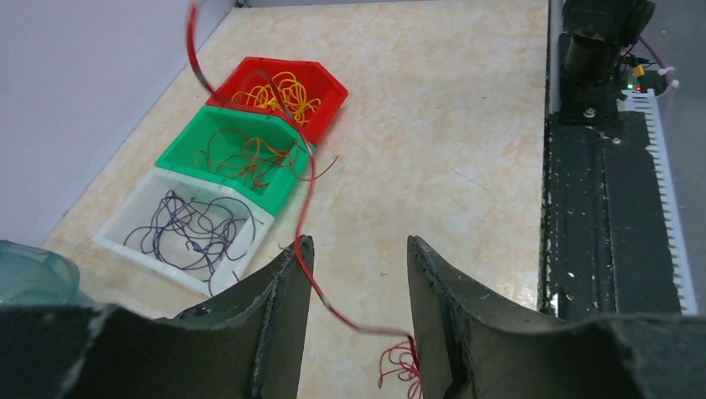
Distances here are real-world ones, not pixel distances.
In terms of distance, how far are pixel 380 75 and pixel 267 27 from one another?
1.101ft

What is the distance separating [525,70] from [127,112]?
721mm

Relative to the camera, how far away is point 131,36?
67.7cm

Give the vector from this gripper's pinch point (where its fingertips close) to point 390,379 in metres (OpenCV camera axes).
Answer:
(0.032, 0.161, 0.208)

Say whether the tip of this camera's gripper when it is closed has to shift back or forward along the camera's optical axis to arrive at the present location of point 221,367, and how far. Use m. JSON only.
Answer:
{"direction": "back", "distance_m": 0.095}

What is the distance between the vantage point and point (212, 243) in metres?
0.486

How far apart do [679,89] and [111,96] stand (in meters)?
0.909

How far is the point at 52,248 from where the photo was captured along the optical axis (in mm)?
545

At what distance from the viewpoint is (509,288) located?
384 mm

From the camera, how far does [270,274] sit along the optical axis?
101mm

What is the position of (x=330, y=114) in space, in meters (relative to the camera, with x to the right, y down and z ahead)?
(-0.043, -0.130, 0.549)

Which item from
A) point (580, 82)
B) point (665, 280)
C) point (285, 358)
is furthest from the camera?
point (580, 82)

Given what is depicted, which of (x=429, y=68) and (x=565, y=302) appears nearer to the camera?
(x=565, y=302)

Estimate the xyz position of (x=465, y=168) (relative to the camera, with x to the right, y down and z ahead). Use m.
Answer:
(0.143, -0.042, 0.481)

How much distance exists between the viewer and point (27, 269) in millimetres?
466

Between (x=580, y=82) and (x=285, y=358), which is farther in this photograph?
(x=580, y=82)

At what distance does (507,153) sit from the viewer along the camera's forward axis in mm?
480

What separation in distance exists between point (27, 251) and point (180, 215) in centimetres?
17.5

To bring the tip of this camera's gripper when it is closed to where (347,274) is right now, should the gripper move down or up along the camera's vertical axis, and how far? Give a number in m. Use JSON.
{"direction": "down", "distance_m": 0.070}

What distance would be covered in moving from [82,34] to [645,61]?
888mm

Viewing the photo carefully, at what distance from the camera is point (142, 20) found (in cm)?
69.4

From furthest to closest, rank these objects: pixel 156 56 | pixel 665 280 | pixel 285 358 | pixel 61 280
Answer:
pixel 156 56
pixel 61 280
pixel 665 280
pixel 285 358

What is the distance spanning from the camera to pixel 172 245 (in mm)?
497

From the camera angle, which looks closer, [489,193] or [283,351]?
[283,351]

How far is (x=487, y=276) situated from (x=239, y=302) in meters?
0.363

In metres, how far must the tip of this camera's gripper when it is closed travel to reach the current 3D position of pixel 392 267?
0.283

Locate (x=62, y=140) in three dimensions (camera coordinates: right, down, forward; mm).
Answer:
(-493, -98, 591)
